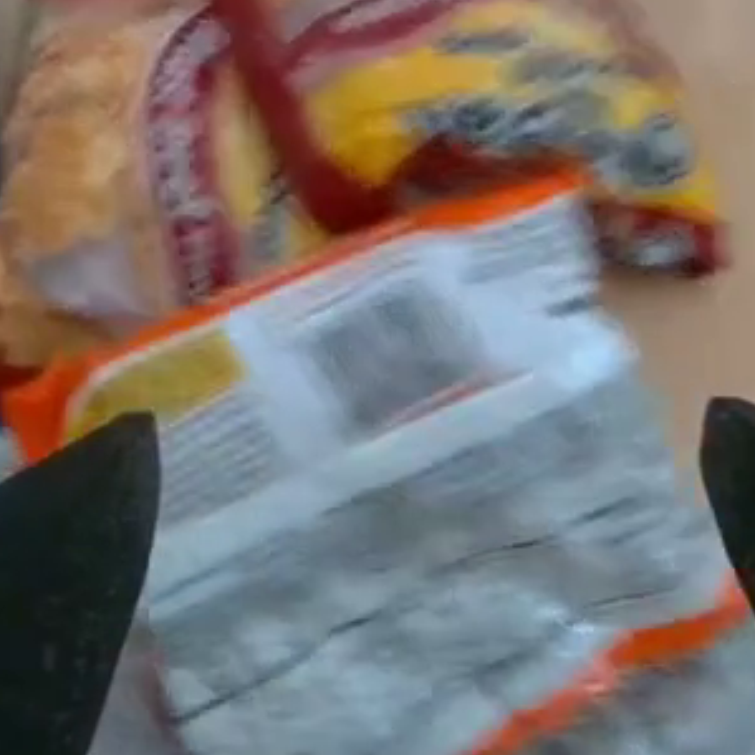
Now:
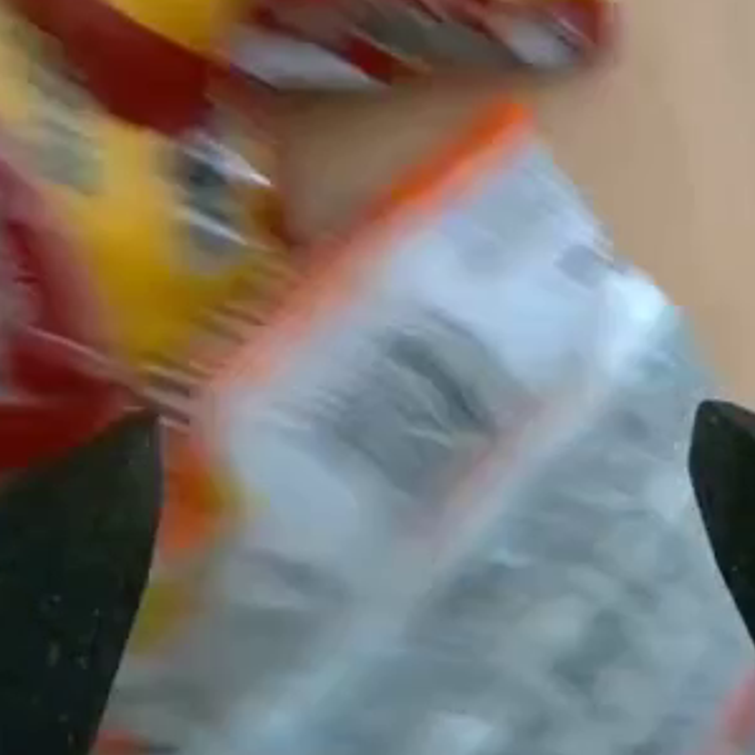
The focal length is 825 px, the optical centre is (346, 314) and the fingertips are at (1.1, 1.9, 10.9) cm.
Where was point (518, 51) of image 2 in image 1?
[636, 249]
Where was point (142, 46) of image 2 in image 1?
[333, 180]
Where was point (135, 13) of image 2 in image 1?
[340, 160]
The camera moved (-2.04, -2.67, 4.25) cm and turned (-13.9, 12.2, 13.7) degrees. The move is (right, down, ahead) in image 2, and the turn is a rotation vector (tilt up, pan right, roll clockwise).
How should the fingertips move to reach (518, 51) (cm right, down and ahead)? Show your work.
In image 1: (636, 249)
Lens distortion: small
With the camera's turn undone = (636, 249) rotated by (13.9, -12.2, -13.7) degrees = (414, 1)
Disparity in x = 414 - 518 = -104 px
Pixels from centre = 414 - 346 = 68 px
Depth = (focal length * move right - pixels from centre * move ahead) / disparity = (825 * (-2.04) - 68 * 4.25) / (-104) = (-1683 - 289) / (-104) = -1972 / (-104) = 19.0 cm
Right of the camera = (x - centre x) * depth / focal length = (518 - 346) * 19.0 / 825 = 4.0 cm
Down from the camera = (y - centre y) * depth / focal length = (51 - 314) * 19.0 / 825 = -6.1 cm
Offset = (right, down, depth) - fingertips = (4.0, -6.1, 19.0) - (1.1, 1.9, 10.9) = (2.9, -8.0, 8.1) cm
Between the fingers? no
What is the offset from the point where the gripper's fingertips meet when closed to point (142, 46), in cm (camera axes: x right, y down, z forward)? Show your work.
In image 1: (333, 180)
Lens distortion: small
With the camera's turn undone = (333, 180) rotated by (13.9, -12.2, -13.7) degrees = (86, -15)
Disparity in y = -15 - 46 = -61 px
Pixels from centre = -15 - 314 = -329 px
Depth = (focal length * move down - pixels from centre * move ahead) / disparity = (825 * (-2.67) - (-329) * 4.25) / (-61) = (-2202.75 - (-1398.25)) / (-61) = -804.5 / (-61) = 13.2 cm
Right of the camera = (x - centre x) * depth / focal length = (142 - 346) * 13.2 / 825 = -3.3 cm
Down from the camera = (y - centre y) * depth / focal length = (46 - 314) * 13.2 / 825 = -4.3 cm
Offset = (right, down, depth) - fingertips = (-3.3, -4.3, 13.2) - (1.1, 1.9, 10.9) = (-4.4, -6.2, 2.3) cm
Between the fingers? no
